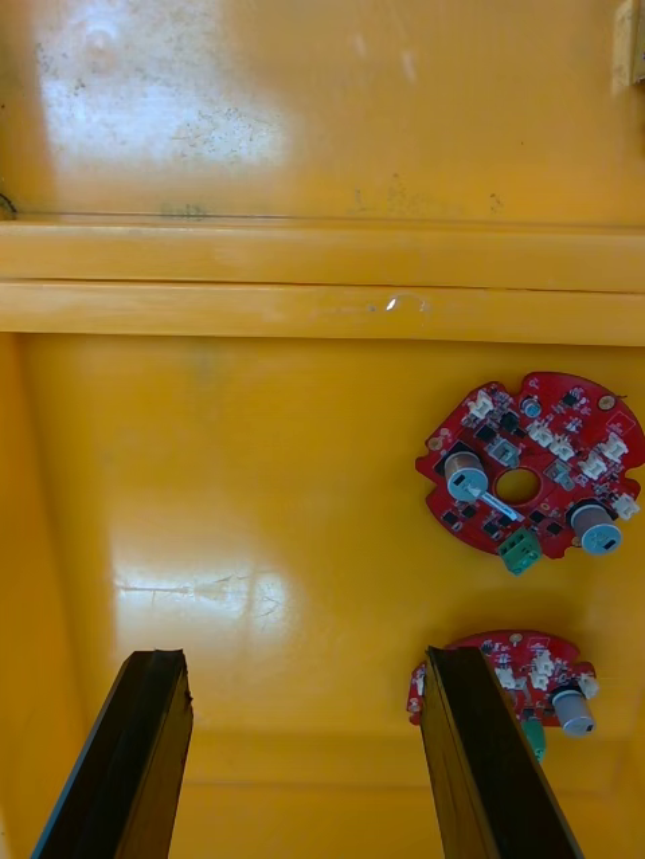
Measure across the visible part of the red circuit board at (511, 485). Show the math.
Actual size ≈ 8.9 cm
Edges: (459, 538), (608, 390)
Apparent size = √((608 − 459)² + (538 − 390)²) = 210 px
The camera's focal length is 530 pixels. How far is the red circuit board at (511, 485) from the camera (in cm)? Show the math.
Distance = focal length × actual size / apparent size = 530 × 8.9 / 210 = 22.5 cm
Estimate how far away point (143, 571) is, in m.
0.256
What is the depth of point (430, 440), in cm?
22.2
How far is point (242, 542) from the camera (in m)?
0.249
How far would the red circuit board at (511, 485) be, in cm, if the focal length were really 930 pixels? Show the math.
Distance = focal length × actual size / apparent size = 930 × 8.9 / 210 = 39.4 cm
